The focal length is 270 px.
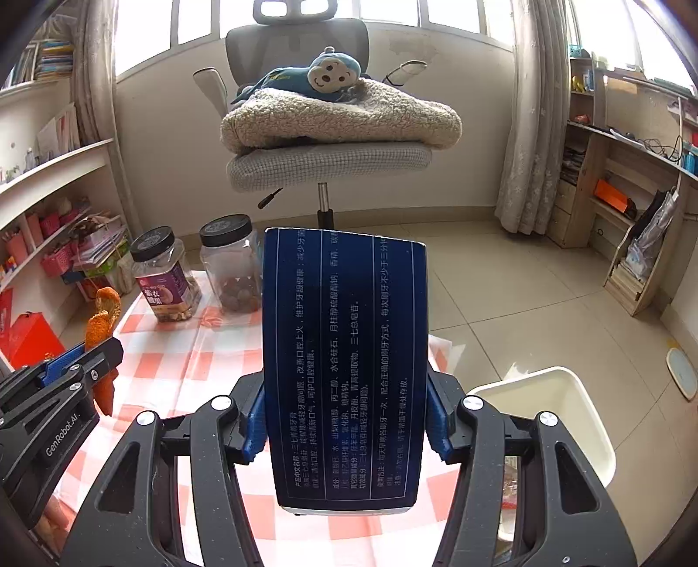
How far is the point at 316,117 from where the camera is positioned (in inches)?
17.69

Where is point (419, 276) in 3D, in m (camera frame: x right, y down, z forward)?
(0.025, -0.003, 0.093)

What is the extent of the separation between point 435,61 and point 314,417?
147.1 centimetres

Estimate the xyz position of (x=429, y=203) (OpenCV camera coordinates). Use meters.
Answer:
(0.438, -0.447, 1.370)

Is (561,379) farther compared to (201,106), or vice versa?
(201,106)

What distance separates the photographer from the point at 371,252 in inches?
3.63

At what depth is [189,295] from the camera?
45.9cm

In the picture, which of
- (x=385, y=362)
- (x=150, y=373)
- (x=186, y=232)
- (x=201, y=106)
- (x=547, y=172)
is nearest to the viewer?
(x=385, y=362)

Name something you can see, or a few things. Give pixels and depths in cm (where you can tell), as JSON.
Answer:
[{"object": "white bin", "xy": [566, 418]}, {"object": "dark blue toothpaste box", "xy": [345, 362], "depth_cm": 8.7}]

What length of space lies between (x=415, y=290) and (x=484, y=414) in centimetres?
4.9

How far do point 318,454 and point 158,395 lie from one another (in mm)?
386

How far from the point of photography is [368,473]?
0.081 meters

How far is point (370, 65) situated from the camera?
924 millimetres

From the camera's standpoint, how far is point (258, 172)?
450 millimetres

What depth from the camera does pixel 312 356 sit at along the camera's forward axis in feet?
0.282

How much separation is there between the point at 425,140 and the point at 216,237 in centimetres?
49.9

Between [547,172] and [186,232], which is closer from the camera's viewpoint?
[547,172]

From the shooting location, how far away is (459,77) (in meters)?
0.967
